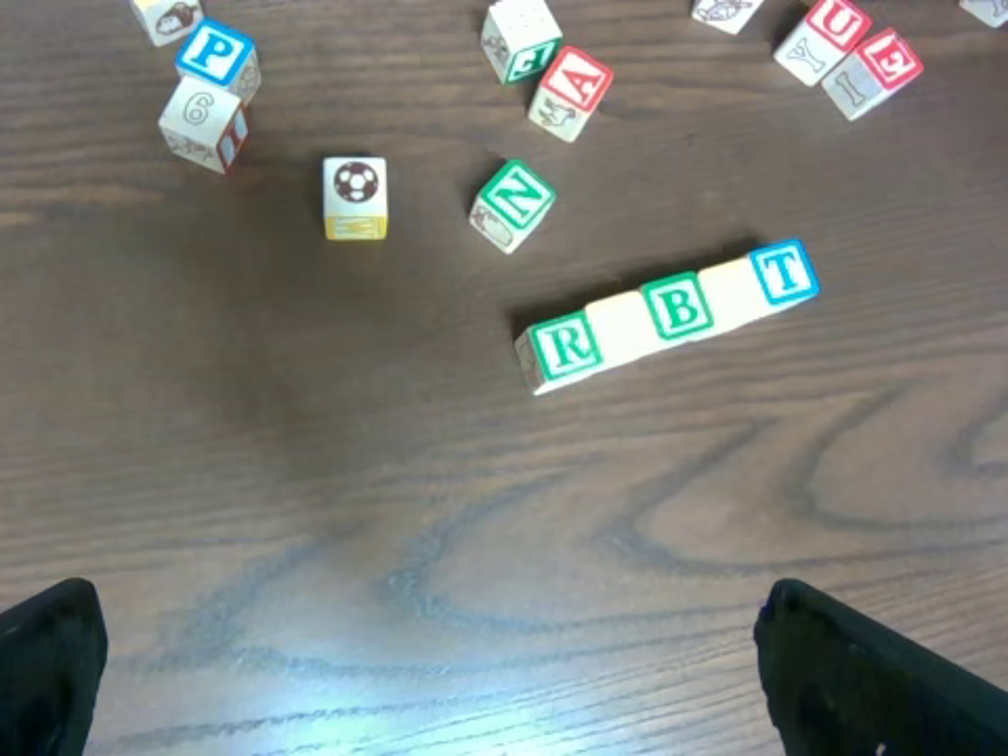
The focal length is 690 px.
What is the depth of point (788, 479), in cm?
35.0
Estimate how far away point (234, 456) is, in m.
0.325
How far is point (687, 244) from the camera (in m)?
0.370
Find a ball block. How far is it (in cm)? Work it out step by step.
Location: (202, 122)
Edge pixels: (188, 158), (221, 90)
Apparent size = √((221 − 188)² + (158 − 90)²) = 76 px
Physical size ≈ 3.6 cm
Distance = focal length × physical size / apparent size = 690 × 3.6 / 76 = 32.7 cm
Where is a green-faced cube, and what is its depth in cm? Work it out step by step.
Location: (515, 200)
Edge pixels: (486, 234), (537, 176)
Apparent size = √((537 − 486)² + (234 − 176)²) = 77 px
Physical size ≈ 3.8 cm
Distance = focal length × physical size / apparent size = 690 × 3.8 / 77 = 34.1 cm
